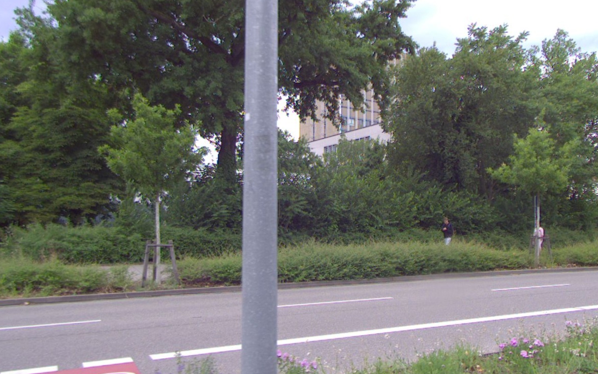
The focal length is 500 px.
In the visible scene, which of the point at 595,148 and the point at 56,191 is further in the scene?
the point at 595,148

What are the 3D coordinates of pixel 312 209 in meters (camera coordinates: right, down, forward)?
(0.59, 0.93, 21.53)

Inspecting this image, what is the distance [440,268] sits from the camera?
15916 mm

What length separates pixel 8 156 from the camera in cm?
2561

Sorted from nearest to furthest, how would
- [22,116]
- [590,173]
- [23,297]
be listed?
[23,297] < [22,116] < [590,173]

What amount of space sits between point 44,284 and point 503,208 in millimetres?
24152

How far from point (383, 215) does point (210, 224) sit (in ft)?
27.7

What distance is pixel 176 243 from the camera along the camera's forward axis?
60.2ft

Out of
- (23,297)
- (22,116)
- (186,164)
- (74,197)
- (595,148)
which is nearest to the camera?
(23,297)

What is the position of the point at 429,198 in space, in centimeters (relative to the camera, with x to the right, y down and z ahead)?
(656, 59, 2492)

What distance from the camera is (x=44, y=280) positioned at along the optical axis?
11.5 meters

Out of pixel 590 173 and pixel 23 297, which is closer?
pixel 23 297

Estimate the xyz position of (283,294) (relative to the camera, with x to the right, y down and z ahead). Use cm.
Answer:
(-32, 230, 1095)

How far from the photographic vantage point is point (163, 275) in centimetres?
1257

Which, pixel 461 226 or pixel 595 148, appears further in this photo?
pixel 595 148

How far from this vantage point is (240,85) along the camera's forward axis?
2826mm

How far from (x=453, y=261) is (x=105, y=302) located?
10617mm

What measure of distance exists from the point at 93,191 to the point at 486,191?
23039 mm

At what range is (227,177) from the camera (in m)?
23.1

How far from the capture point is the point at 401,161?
1139 inches

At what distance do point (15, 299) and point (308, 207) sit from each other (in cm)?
1291

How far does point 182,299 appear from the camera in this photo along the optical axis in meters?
10.5

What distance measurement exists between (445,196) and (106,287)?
18.0m
